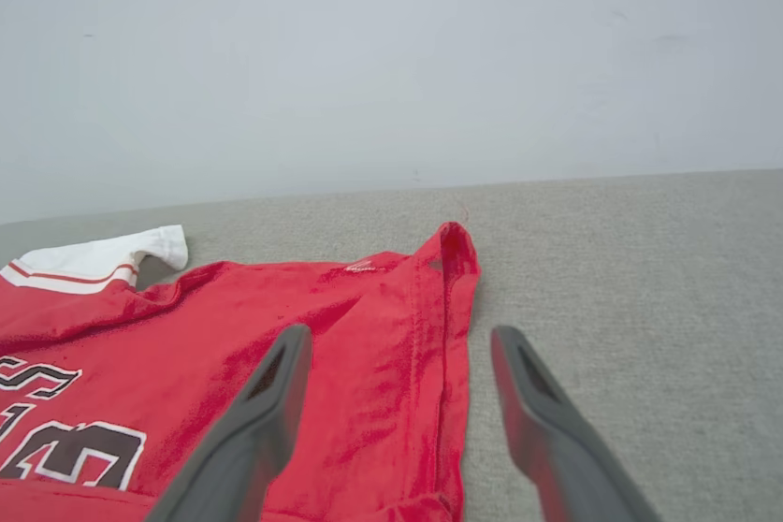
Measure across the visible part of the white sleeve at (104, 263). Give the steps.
Real size ≈ 14.7 cm
Edge pixels: (9, 281), (187, 248)
Apparent size = √((187 − 9)² + (281 − 248)²) = 181 px
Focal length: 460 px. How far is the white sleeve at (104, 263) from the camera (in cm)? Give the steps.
Depth = focal length × real size ÷ apparent size = 460 × 14.7 ÷ 181 = 37.4 cm
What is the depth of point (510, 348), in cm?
9.6
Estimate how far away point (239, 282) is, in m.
0.308
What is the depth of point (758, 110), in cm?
45.7
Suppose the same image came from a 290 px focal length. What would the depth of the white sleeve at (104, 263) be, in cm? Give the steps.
Depth = focal length × real size ÷ apparent size = 290 × 14.7 ÷ 181 = 23.6 cm
